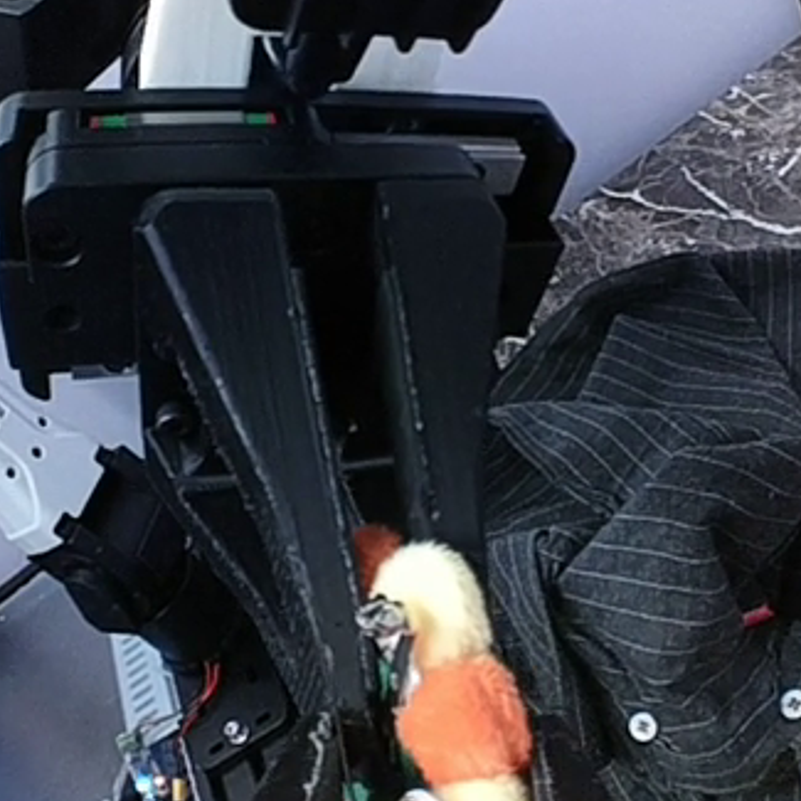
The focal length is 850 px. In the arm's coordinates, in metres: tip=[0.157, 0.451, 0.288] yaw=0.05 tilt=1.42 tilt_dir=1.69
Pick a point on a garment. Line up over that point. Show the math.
Garment: pixel (713, 457)
Going straight down, the gripper lands at: (434, 750)
Offset right in the picture ≈ 0.042 m
Offset up in the picture ≈ 0.148 m
Picture right, in the arm's axes = (cos(yaw), sin(yaw)) = (cos(0.05), sin(0.05)) = (0.999, 0.050)
Picture up, in the arm's axes = (-sin(yaw), cos(yaw)) = (-0.050, 0.999)
Move = offset right × picture right + offset up × picture up = 0.042 × (0.999, 0.050) + 0.148 × (-0.050, 0.999) = (0.035, 0.150) m
Target = tip + move = (0.157, 0.451) + (0.035, 0.150) = (0.192, 0.601) m
Length of the move = √(0.035² + 0.150²) = 0.154 m
Lined up already (within 0.02 m)? 0.154 ≥ 0.02, so no
